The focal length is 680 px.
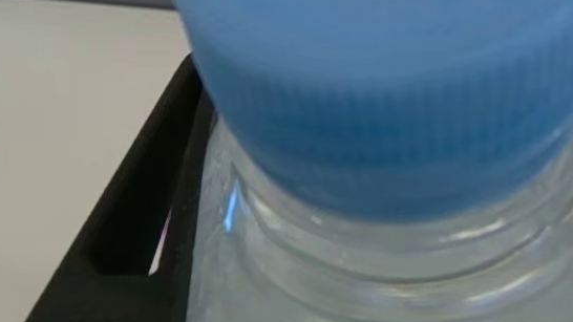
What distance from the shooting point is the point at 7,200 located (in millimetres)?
273

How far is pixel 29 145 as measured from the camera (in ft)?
0.943

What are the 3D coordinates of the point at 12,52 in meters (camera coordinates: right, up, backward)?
(-0.127, 0.051, -0.323)

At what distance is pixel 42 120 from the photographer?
295 millimetres

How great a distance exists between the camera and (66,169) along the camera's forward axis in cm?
27.6

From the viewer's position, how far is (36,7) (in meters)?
0.339

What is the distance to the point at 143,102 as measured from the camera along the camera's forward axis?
28.9 cm

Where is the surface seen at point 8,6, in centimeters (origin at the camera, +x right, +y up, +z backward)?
(-13.7, 7.7, -34.3)

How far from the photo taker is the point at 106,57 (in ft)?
1.013

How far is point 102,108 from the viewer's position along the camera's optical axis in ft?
0.956

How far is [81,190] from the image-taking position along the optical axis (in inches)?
10.60
